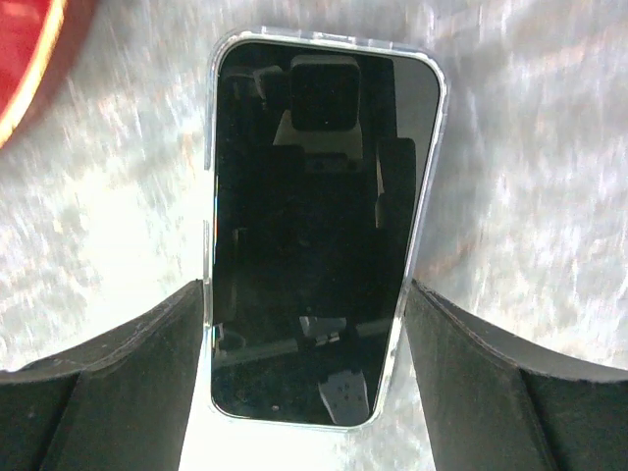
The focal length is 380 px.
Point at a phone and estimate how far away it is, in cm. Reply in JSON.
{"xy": [326, 123], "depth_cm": 12.3}
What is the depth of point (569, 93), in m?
0.121
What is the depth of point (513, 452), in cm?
7.1
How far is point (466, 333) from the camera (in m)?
0.092
